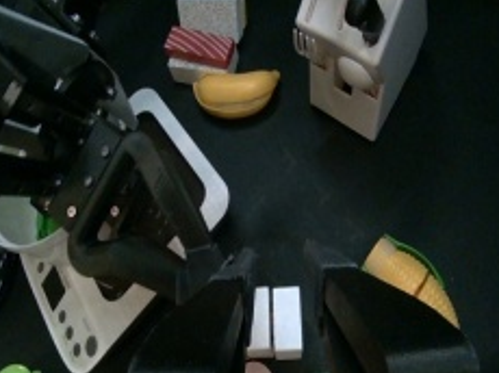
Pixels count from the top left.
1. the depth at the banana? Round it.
approximately 13 inches
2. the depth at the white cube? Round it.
approximately 10 inches
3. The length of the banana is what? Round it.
approximately 3 inches
